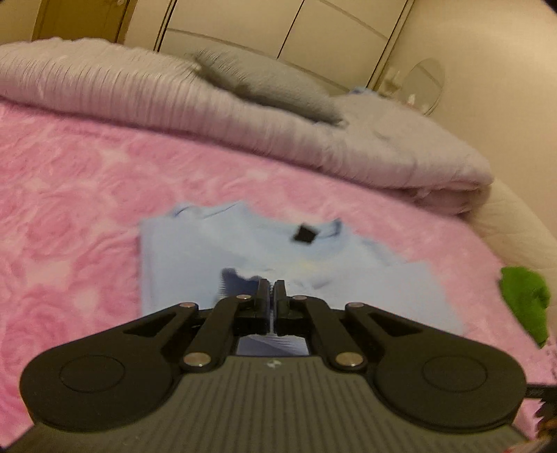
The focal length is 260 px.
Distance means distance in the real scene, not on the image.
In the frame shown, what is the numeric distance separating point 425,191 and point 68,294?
3.045 ft

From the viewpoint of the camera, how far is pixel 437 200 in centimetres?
82.5

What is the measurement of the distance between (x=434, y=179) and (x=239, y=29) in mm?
1582

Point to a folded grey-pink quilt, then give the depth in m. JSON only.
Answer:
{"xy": [209, 105], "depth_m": 0.475}

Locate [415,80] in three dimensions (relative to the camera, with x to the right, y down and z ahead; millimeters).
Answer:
(1040, -1063, 1508)

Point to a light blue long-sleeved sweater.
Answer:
(216, 251)

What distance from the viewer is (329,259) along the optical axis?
1.213 ft

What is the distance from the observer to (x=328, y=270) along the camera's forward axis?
0.342 m

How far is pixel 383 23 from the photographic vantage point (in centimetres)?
158.3

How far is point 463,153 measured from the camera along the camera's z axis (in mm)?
745

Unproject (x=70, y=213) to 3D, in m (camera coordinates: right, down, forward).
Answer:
(-0.238, -0.014, 0.240)

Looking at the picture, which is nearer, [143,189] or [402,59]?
[143,189]

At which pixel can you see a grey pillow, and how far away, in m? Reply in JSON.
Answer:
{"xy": [265, 84], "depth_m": 0.541}

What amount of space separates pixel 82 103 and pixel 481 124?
1737 mm

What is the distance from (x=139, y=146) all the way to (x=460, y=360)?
0.492m

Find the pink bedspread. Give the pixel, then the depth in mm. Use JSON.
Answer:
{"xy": [70, 195], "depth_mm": 259}

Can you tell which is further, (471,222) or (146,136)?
(471,222)

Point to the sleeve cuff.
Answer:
(237,282)

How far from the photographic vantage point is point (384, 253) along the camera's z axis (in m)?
0.439

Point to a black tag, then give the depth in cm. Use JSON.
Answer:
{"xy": [303, 233], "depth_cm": 37.7}

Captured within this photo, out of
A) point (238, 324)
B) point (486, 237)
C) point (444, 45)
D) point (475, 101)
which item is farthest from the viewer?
point (444, 45)

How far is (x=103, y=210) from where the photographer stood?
26.8 centimetres

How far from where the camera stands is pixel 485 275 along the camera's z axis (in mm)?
602
